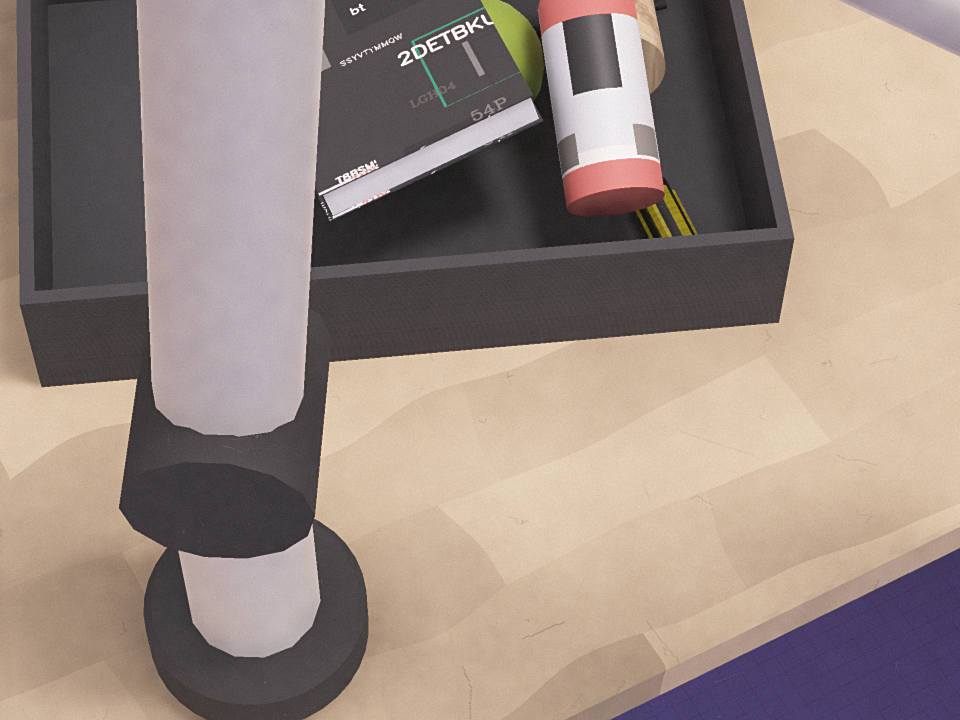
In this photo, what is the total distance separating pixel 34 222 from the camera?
4.135 ft

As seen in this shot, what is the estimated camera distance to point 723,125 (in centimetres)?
138.1

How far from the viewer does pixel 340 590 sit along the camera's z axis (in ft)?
3.905

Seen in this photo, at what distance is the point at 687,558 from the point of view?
124.0 cm

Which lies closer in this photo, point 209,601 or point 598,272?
point 209,601

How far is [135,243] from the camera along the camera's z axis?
4.387 ft

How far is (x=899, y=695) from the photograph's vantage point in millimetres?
2216

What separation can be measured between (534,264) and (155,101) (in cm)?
42.5

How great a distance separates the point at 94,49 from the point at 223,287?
526mm

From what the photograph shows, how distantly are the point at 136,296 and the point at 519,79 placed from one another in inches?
8.50

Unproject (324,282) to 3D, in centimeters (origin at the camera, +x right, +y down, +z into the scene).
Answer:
(-7.6, -3.8, 124.1)

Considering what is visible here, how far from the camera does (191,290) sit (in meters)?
0.924

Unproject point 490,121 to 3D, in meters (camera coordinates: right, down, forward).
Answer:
(0.005, -0.117, 1.248)

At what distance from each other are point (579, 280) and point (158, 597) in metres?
0.261

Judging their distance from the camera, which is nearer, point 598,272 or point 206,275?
point 206,275

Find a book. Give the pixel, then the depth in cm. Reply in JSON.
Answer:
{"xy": [410, 95], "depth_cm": 126.9}

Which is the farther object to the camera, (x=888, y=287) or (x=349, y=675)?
(x=888, y=287)

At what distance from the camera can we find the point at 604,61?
1.269 metres
